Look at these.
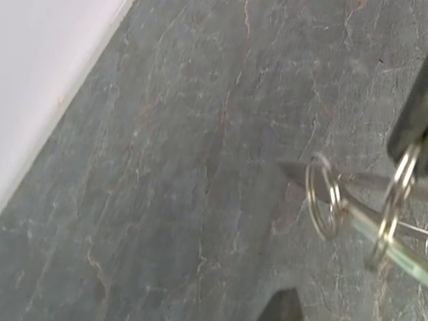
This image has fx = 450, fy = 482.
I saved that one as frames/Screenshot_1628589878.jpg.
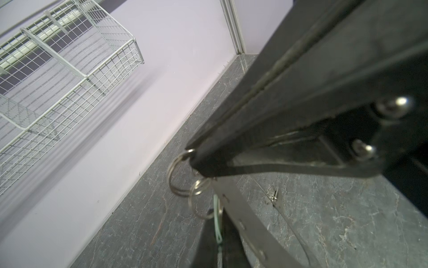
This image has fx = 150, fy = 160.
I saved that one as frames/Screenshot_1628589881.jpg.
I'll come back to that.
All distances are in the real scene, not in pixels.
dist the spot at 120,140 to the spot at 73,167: 5 inches
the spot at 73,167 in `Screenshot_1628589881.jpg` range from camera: 16 inches
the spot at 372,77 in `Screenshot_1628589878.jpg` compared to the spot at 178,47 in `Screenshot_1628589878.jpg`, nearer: the spot at 372,77 in `Screenshot_1628589878.jpg`
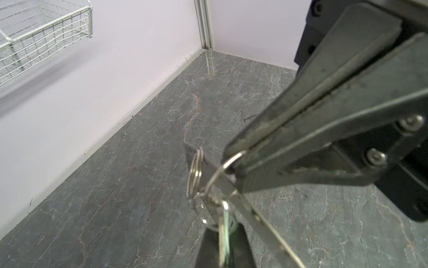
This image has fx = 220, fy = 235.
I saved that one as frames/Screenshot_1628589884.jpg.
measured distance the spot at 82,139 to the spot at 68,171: 3 inches
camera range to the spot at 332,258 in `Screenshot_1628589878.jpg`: 15 inches
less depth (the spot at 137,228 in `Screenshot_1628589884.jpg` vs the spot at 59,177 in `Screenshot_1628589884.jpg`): the spot at 137,228 in `Screenshot_1628589884.jpg`
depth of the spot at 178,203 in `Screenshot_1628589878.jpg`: 19 inches
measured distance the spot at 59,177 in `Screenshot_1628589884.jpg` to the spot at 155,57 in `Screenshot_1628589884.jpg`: 15 inches
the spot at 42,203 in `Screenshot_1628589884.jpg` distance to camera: 18 inches
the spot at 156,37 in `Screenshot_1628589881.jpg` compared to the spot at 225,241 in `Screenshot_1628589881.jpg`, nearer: the spot at 225,241 in `Screenshot_1628589881.jpg`
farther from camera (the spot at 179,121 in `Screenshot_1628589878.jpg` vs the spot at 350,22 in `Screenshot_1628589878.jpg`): the spot at 179,121 in `Screenshot_1628589878.jpg`
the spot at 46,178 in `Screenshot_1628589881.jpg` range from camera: 15 inches
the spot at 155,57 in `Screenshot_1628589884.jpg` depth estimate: 26 inches
